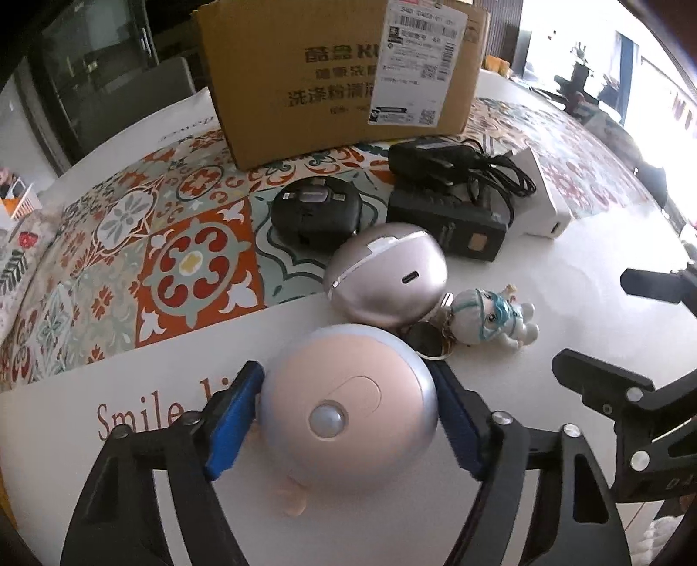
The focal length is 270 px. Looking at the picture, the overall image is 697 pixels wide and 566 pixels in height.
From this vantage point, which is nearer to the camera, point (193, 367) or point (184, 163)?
point (193, 367)

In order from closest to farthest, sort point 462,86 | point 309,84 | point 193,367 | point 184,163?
point 193,367
point 309,84
point 462,86
point 184,163

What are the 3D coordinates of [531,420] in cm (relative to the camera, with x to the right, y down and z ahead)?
(9.9, 6.6, 10.5)

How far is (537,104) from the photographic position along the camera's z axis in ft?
1.235

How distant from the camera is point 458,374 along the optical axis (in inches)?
4.74

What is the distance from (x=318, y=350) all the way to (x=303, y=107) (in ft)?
0.583

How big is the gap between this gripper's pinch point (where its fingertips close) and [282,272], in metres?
0.063

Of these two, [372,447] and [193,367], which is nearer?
[372,447]

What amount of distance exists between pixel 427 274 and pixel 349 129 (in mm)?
155

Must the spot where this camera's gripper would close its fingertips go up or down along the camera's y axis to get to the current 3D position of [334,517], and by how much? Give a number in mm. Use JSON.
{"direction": "down", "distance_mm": 64}

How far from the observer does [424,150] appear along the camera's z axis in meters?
0.151

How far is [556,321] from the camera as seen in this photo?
131mm

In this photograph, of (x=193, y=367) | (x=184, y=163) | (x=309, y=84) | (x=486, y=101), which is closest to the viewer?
(x=193, y=367)

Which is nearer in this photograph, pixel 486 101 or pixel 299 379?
pixel 299 379

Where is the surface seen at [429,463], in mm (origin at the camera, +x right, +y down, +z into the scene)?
(38, 76, 101)

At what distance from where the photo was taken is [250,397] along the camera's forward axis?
9.6 centimetres

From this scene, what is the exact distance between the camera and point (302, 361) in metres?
0.094

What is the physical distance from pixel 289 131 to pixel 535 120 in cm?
44.1

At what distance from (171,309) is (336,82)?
0.196 meters

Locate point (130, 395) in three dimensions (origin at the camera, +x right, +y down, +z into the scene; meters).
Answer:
(-0.129, 0.059, 0.114)

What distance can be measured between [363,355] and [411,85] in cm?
21.6

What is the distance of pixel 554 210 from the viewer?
0.123m

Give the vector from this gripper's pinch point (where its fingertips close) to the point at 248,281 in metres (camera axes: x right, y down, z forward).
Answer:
(-0.056, -0.044, 0.018)

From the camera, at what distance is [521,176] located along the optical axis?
124 mm

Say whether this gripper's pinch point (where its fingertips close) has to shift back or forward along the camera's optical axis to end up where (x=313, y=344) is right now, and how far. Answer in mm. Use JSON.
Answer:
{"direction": "back", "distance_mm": 33}

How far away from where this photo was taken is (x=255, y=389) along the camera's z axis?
0.330 feet

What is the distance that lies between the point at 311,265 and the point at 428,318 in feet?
0.234
